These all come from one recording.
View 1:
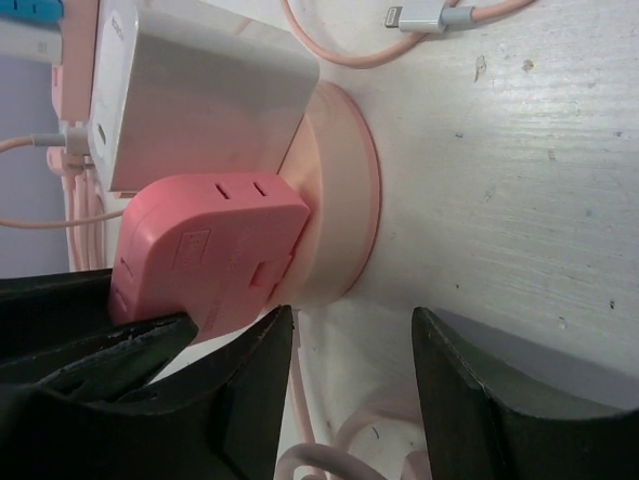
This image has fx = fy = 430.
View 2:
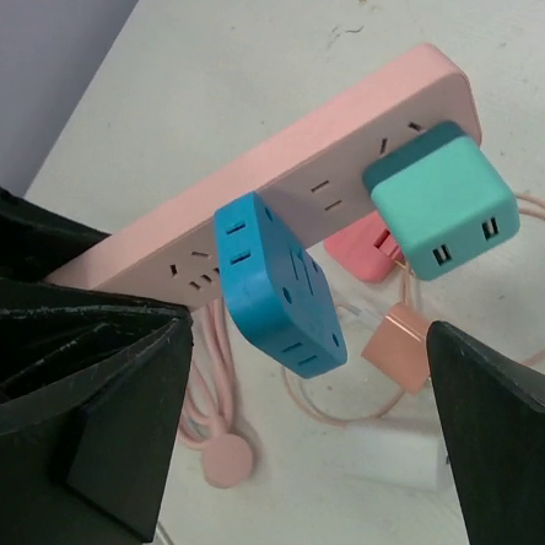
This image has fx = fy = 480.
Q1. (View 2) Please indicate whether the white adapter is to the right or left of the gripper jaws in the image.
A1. right

